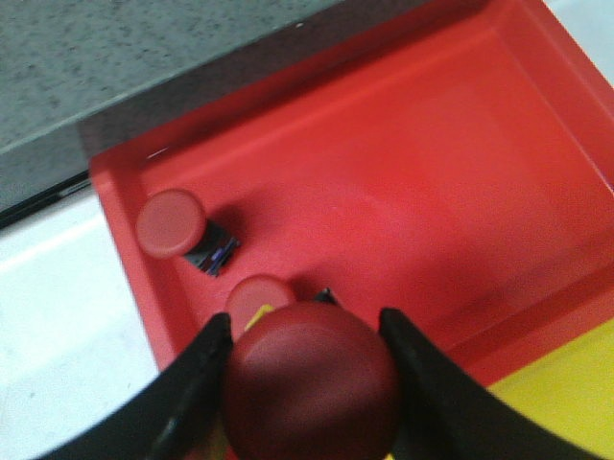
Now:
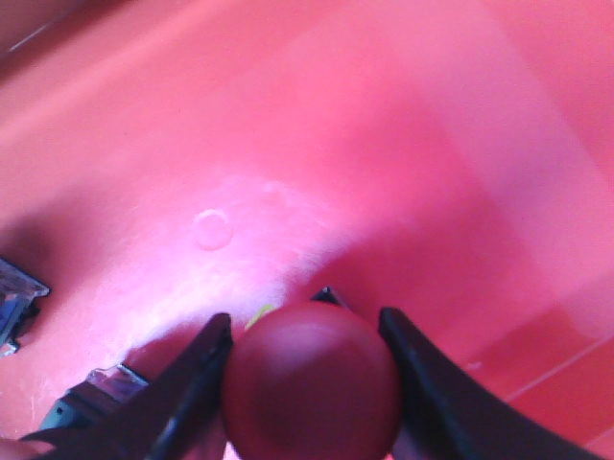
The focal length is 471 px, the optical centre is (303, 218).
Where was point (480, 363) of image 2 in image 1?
[479, 305]
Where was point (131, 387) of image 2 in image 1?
hidden
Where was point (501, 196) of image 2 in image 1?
[495, 217]
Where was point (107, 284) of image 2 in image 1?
[272, 243]
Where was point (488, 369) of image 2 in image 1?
[484, 308]
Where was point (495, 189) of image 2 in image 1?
[492, 213]
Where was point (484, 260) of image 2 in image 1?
[484, 249]
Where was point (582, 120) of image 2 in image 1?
[541, 182]
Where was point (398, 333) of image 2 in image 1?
on the gripper
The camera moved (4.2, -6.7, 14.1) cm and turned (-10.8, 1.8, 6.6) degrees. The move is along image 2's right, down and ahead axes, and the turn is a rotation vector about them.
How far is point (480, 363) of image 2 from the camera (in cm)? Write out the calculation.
Match in image 1: (479, 305)
Lens distortion: small
Corrected for the turn = (479, 305) rotated by (10.8, -1.8, -6.6) degrees = (464, 196)
Shift in y = 196 − 363 = -167 px
Pixels from centre = 196 − 218 = -22 px
Depth = (focal length × move down − pixels from centre × move ahead) / shift = (471 × (-6.7) − (-22) × 14.1) / (-167) = (-3155.7 − (-310.2)) / (-167) = -2845.5 / (-167) = 17.0 cm
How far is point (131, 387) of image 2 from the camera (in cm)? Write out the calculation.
Match in image 1: hidden, so can't triangulate
Estimated depth ≈ 17.3 cm
